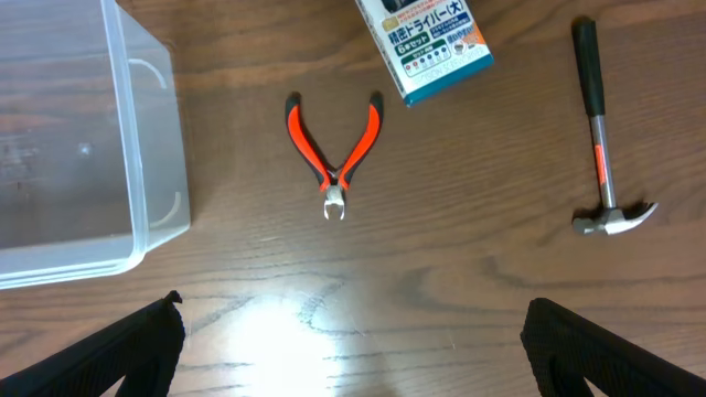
Is the x-value of the hammer located at <601, 143> larger than that of the pliers located at <334, 195> in the image?
Yes
Interpolating halfway from the pliers located at <334, 195> toward the hammer located at <601, 143>, is the new point to the right or left of where you started?
Right
